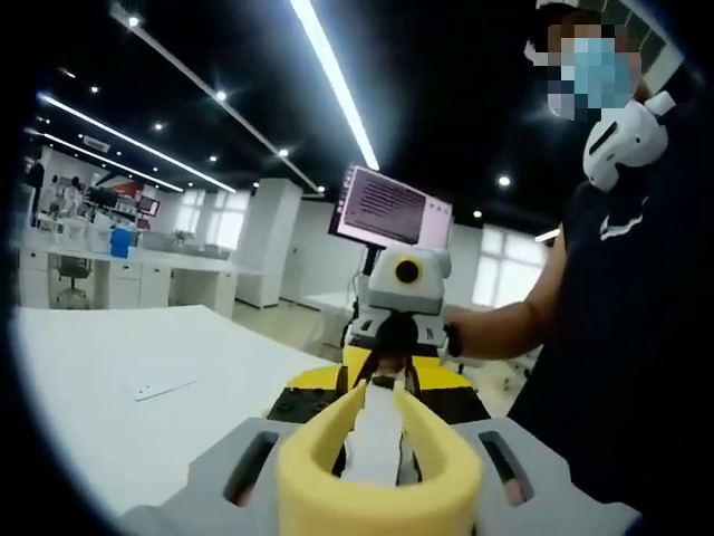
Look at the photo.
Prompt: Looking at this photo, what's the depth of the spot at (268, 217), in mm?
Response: 4125 mm

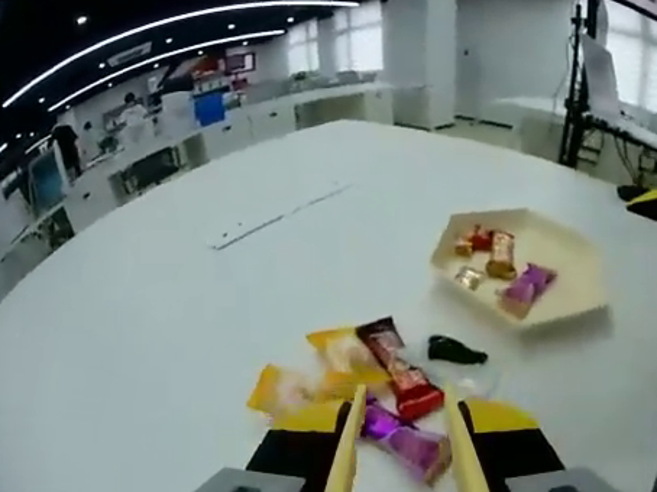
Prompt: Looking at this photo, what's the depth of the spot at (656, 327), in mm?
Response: 175 mm

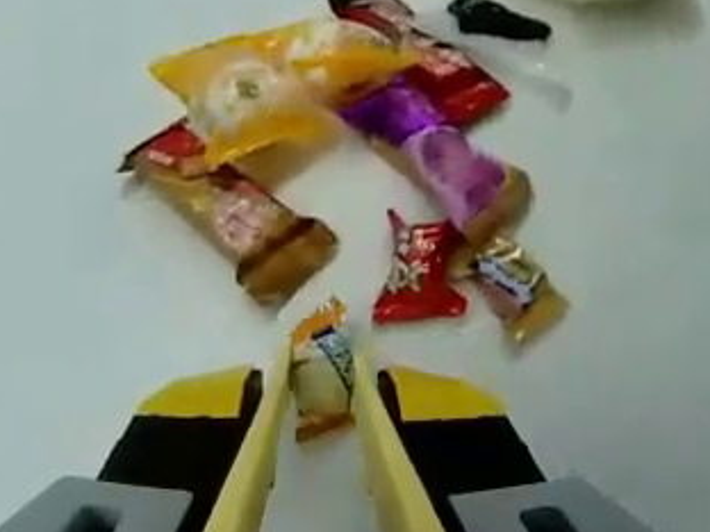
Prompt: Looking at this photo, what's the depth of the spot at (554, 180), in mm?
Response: 186 mm

